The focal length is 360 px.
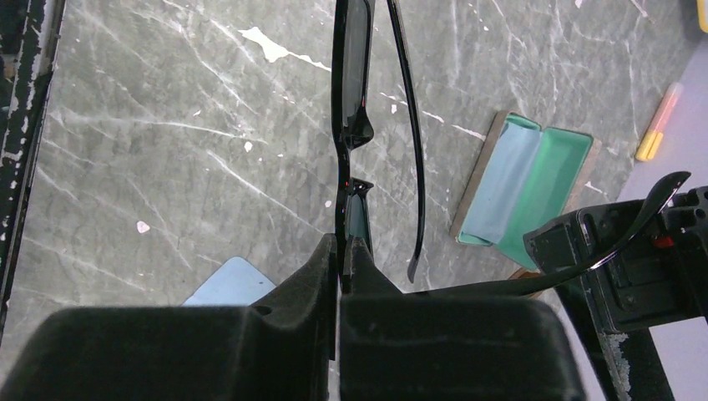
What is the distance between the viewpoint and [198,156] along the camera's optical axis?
29.3 cm

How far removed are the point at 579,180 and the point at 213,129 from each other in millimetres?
364

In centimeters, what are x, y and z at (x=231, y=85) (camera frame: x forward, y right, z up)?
(28.6, -10.2, 8.9)

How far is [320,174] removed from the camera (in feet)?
1.13

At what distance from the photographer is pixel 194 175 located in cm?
29.6

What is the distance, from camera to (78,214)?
0.27m

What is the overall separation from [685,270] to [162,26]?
32.7cm

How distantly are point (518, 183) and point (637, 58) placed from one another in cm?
25.5

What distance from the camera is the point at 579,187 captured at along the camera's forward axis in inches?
15.09

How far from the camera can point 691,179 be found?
1.670 ft

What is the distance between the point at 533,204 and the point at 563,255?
0.841ft

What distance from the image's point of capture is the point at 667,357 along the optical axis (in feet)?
1.59

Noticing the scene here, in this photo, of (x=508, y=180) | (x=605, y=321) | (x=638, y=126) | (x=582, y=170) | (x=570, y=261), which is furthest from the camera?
(x=638, y=126)

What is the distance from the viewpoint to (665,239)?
0.478 feet

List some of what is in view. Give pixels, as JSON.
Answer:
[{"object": "black sunglasses", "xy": [351, 93]}]

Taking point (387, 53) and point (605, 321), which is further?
point (387, 53)

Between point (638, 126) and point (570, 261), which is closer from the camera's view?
point (570, 261)

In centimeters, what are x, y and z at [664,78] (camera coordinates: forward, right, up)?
(52.3, 44.3, 17.5)
